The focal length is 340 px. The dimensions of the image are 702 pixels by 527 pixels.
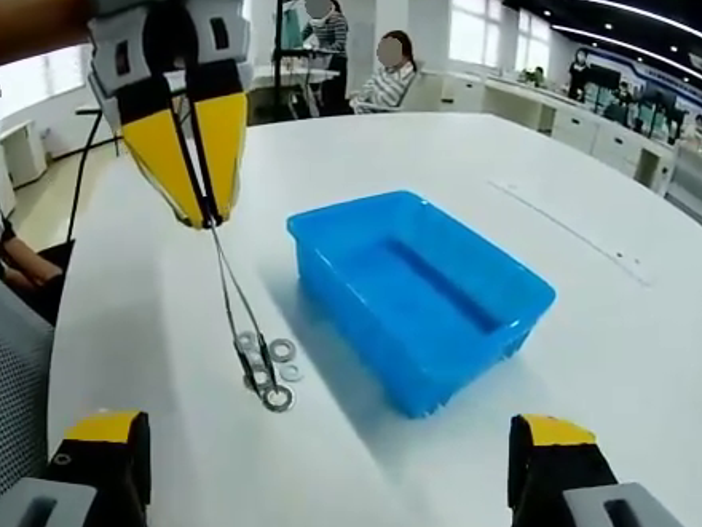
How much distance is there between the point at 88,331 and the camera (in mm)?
206

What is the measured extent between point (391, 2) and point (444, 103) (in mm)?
1524

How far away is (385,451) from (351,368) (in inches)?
2.39

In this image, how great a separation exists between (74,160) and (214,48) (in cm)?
442.9

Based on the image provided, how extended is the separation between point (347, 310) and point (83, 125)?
4518 millimetres

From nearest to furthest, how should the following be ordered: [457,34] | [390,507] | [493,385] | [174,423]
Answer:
[390,507]
[174,423]
[493,385]
[457,34]

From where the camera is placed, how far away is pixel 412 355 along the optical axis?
0.156m

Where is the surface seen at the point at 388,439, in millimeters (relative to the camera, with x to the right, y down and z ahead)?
(22, 97, 168)

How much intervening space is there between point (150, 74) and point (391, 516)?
228 mm

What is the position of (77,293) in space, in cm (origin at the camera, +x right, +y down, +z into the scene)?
(-25.4, 2.7, 23.8)

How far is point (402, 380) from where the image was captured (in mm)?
173

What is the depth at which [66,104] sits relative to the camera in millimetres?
2600

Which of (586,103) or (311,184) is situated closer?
(311,184)

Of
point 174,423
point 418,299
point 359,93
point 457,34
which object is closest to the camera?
point 174,423

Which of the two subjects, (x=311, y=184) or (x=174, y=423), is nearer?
(x=174, y=423)

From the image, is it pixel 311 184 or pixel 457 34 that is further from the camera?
pixel 457 34

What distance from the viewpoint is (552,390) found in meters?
0.193

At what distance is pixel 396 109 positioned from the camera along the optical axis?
6.284ft

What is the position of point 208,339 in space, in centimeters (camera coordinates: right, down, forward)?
(-9.9, 5.3, 21.7)

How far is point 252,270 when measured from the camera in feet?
0.924

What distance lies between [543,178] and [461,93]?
287.2 cm

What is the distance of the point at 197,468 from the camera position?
14.2 cm

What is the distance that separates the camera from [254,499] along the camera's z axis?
134 mm
